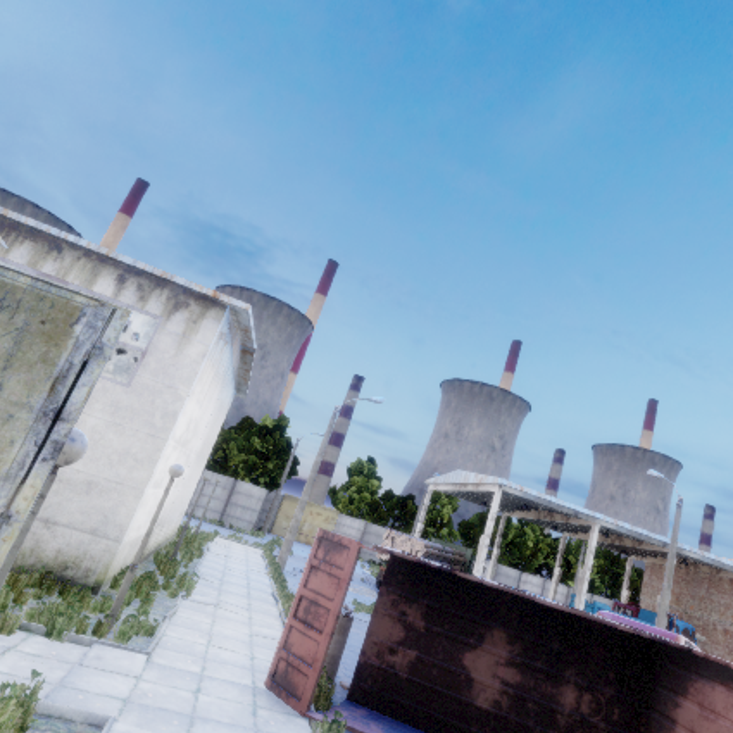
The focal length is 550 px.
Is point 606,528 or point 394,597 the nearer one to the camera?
point 394,597

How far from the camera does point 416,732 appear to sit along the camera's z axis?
34.7ft

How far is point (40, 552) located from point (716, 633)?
42985 mm

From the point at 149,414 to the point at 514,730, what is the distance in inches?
444

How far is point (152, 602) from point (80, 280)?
28.1 feet

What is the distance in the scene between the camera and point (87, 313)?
2.36m

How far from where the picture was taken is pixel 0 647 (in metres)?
9.38

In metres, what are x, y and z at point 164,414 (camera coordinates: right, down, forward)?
(-5.22, 1.28, 15.28)

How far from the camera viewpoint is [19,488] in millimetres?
2183

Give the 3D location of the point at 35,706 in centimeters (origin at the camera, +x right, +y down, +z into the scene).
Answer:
(-390, 407, 713)

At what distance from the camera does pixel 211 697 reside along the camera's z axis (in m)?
9.84

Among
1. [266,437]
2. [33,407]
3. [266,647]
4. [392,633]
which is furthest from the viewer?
[266,437]

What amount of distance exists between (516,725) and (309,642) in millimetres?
4226

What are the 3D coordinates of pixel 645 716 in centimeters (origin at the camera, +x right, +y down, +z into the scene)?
(513, 640, 964)

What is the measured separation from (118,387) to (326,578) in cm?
797

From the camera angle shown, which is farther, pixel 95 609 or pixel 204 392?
pixel 204 392

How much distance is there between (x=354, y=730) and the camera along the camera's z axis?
389 inches

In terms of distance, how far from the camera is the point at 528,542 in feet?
202

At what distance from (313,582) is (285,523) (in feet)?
151

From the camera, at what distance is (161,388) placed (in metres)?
15.4

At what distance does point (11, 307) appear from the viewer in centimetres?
233

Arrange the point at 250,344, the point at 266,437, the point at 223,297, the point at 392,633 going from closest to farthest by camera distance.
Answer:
the point at 392,633 < the point at 223,297 < the point at 250,344 < the point at 266,437
